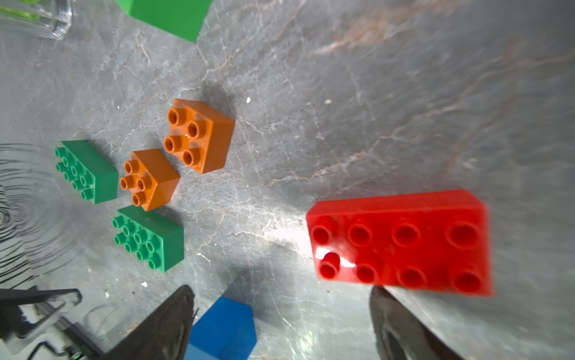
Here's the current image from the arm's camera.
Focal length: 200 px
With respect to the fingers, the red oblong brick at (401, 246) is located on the right.
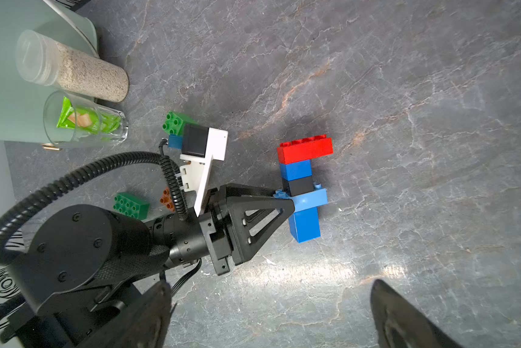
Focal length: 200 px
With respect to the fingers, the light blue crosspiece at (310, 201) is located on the right.
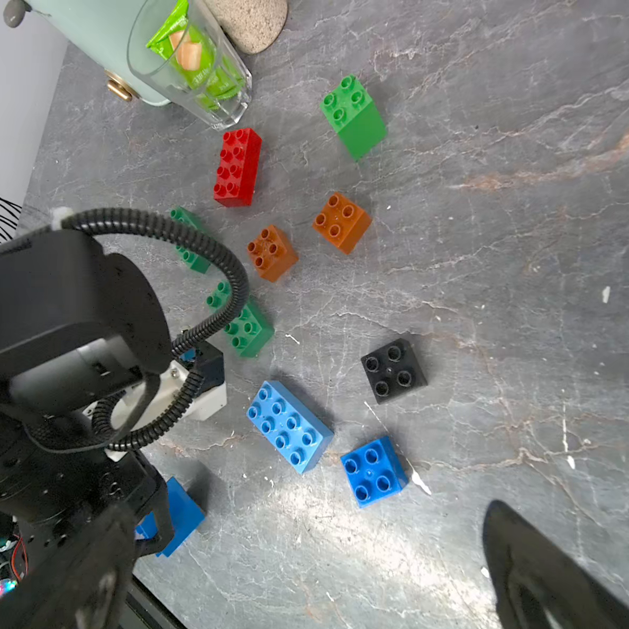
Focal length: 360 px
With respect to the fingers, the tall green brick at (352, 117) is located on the right.
